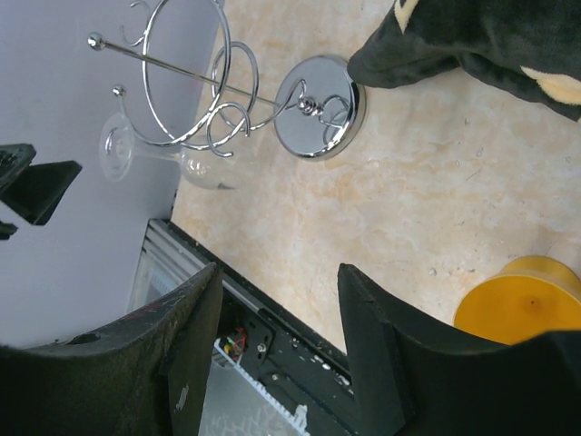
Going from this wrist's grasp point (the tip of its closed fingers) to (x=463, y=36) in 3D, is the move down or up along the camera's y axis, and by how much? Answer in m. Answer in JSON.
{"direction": "up", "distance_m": 0.173}

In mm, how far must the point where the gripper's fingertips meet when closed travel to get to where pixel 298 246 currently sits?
399

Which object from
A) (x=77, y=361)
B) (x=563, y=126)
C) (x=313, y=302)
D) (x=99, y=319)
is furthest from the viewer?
(x=99, y=319)

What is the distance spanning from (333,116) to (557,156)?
257mm

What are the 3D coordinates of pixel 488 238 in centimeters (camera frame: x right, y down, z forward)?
(21.8, 1.9, 38.7)

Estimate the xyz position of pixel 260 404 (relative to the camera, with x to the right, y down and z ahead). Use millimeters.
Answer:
(-51, 310, 597)

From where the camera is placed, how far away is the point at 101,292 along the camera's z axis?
78.5cm

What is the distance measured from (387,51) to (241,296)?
44.1 cm

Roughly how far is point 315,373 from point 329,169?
0.303 metres

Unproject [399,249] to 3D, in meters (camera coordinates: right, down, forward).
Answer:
(0.138, 0.036, 0.449)

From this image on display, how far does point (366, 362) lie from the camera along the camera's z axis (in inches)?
3.98

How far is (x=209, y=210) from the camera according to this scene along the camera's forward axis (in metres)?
0.674

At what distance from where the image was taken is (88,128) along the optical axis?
2.037 feet

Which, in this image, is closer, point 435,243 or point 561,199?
point 561,199

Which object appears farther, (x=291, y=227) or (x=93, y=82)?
(x=93, y=82)

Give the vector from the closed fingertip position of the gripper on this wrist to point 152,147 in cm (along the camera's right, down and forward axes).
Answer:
(-13.1, -9.2, 19.8)

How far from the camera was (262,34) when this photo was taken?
57.9 centimetres

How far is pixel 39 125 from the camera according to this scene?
1.856 feet

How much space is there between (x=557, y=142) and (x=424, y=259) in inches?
7.12

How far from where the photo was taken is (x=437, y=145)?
418 mm

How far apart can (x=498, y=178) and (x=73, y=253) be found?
0.737m

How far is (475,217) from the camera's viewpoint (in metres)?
0.395

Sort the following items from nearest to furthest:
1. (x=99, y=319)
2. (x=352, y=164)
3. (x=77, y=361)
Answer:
(x=77, y=361), (x=352, y=164), (x=99, y=319)

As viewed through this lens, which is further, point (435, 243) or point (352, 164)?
point (352, 164)

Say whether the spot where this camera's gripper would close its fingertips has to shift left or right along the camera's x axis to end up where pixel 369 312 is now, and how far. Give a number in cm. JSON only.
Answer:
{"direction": "right", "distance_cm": 2.5}

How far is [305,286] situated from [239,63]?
396 millimetres

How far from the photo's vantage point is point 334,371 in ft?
1.680
